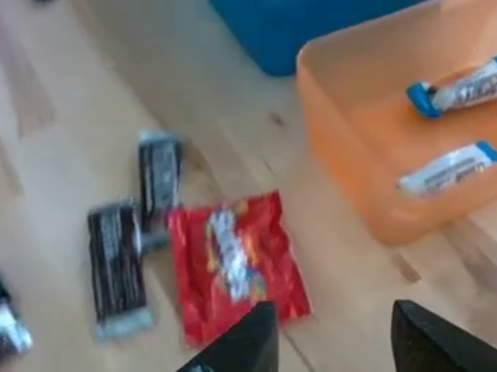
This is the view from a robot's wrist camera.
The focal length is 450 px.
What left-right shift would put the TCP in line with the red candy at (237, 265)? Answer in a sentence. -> For the fingers to line up with the red candy at (237, 265), the hand should shift 1.9 inches left.
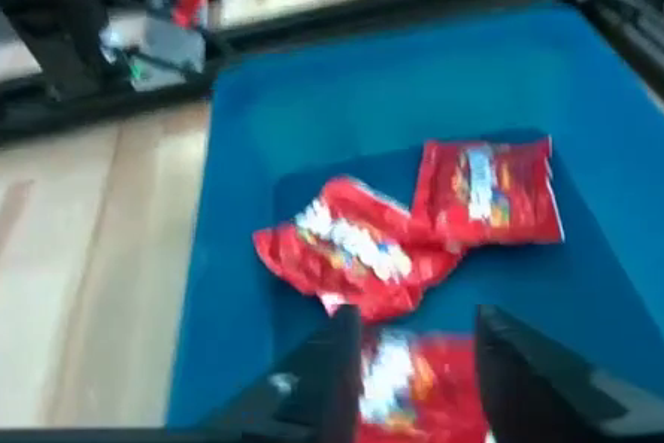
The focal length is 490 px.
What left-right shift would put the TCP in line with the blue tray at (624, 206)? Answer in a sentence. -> For the fingers to line up with the blue tray at (624, 206), the hand should shift 3.9 inches right.
